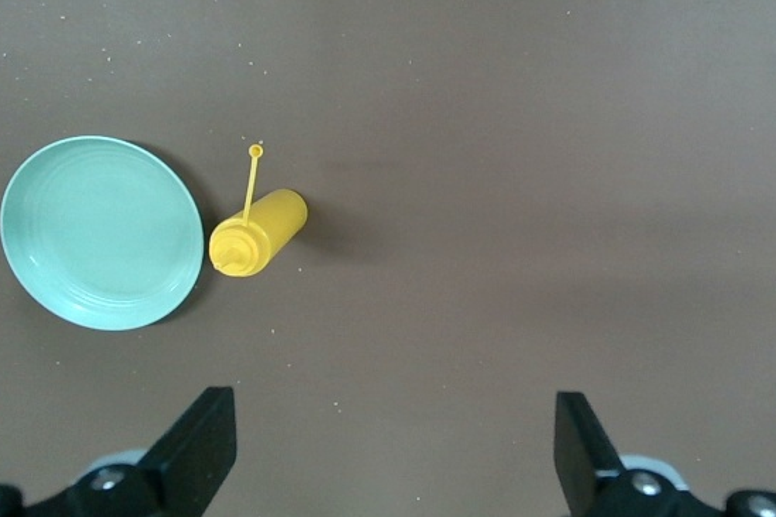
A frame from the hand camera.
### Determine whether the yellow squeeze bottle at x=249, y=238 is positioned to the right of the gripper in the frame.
no

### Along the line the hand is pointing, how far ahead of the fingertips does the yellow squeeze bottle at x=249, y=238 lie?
~10.1 inches

